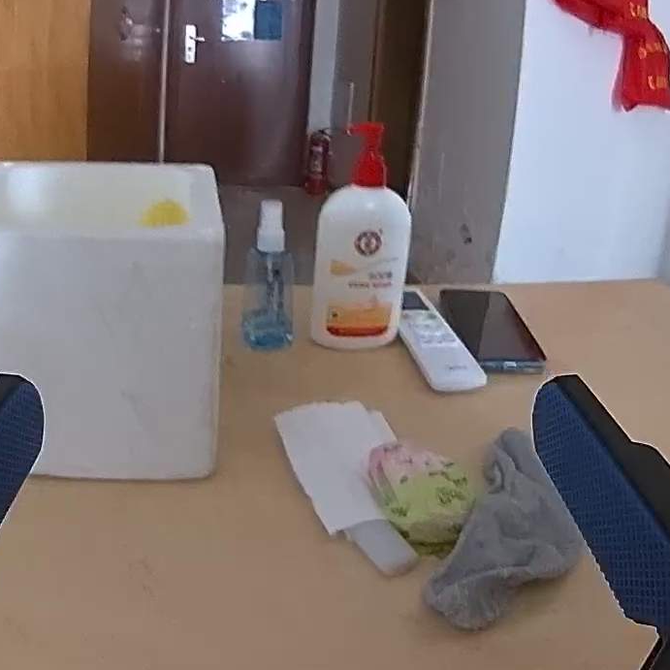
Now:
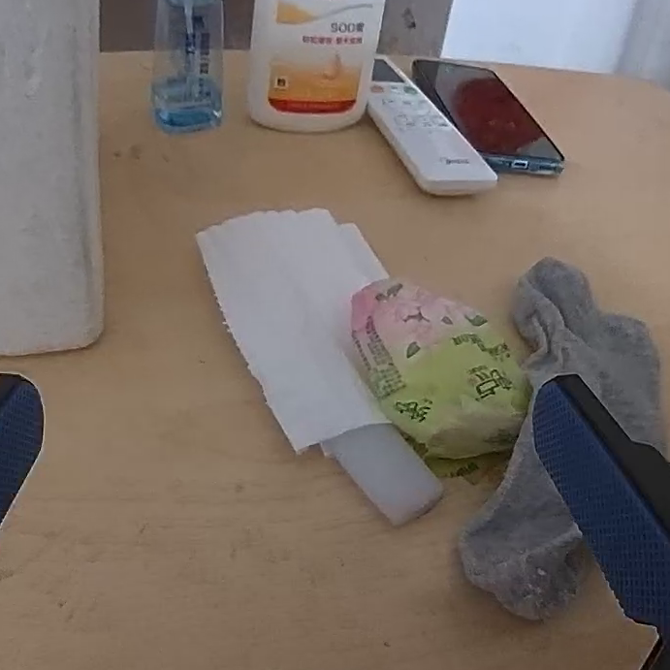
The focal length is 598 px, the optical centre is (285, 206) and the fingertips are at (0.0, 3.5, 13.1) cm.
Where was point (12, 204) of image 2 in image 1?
[170, 390]
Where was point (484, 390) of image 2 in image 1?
[444, 500]
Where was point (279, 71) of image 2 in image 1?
[333, 307]
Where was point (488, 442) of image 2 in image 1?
[448, 531]
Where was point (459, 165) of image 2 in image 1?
[458, 370]
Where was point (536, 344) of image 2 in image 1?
[493, 481]
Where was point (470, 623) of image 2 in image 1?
[430, 633]
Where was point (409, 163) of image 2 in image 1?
[424, 370]
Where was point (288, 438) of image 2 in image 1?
[325, 528]
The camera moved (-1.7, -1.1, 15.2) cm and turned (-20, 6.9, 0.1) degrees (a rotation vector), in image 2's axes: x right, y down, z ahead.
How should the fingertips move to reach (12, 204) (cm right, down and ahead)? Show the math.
Match in image 1: (170, 390)
Lens distortion: too large to triangulate
Depth ≈ 17.0 cm
Right of the camera ≈ -8.4 cm
Down from the camera ≈ -0.1 cm
Offset = (right, down, depth) - fingertips = (-8.4, -0.1, 17.0) - (0.0, 3.5, 13.1) = (-8.4, -3.6, 3.9) cm
Would the fingertips close on that exact spot? no
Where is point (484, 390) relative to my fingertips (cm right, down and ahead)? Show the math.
Match in image 1: (444, 500)
Lens distortion: too large to triangulate
Depth ≈ 18.7 cm
Right of the camera ≈ 6.7 cm
Down from the camera ≈ 6.2 cm
Offset = (right, down, depth) - fingertips = (6.7, 6.2, 18.7) - (0.0, 3.5, 13.1) = (6.7, 2.7, 5.6) cm
Would the fingertips close on that exact spot? no
